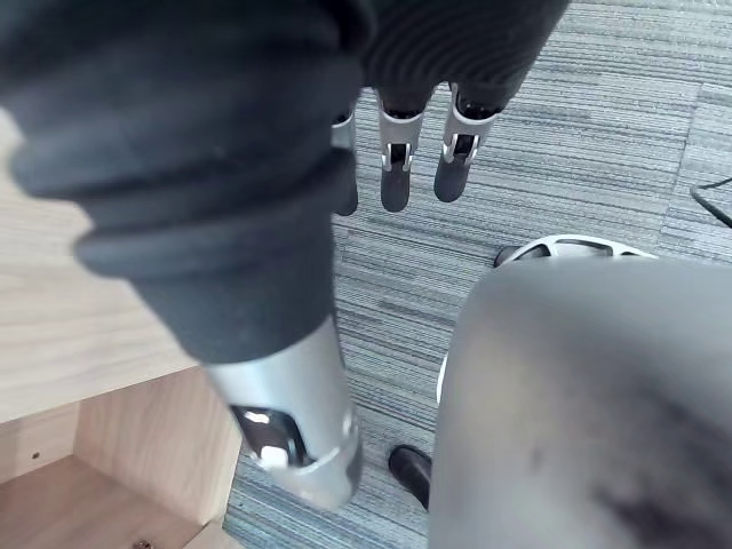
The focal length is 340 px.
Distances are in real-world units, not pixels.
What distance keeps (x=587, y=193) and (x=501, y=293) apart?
0.506m

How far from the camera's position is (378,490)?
0.635m

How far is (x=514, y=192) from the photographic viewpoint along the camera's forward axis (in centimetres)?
56.6

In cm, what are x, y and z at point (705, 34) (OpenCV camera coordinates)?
(51.9, -37.4, 48.8)

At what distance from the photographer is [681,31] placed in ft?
1.631

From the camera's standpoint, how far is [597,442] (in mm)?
87

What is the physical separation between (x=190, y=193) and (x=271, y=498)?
31.57 inches

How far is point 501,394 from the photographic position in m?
0.109

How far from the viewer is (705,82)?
1.609ft

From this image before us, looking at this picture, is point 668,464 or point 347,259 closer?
point 668,464

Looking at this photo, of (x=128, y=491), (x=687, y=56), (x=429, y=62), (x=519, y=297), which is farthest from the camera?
(x=128, y=491)

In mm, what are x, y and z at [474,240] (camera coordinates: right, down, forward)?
(202, -80, 585)

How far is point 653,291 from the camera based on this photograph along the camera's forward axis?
12.5 cm

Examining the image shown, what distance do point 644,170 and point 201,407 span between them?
33.00 inches

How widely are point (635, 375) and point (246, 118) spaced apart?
0.113 metres

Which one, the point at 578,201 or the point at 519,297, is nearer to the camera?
the point at 519,297

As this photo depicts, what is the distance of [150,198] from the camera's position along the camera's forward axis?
1.58 inches

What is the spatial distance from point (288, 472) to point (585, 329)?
10.0cm

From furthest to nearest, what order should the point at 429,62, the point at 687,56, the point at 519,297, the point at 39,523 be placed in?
1. the point at 39,523
2. the point at 687,56
3. the point at 519,297
4. the point at 429,62

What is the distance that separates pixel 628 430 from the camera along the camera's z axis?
0.086 meters

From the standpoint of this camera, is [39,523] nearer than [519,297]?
No

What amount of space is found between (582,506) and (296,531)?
75.6cm

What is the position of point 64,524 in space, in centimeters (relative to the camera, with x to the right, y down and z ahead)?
(-49.0, 40.1, 57.8)
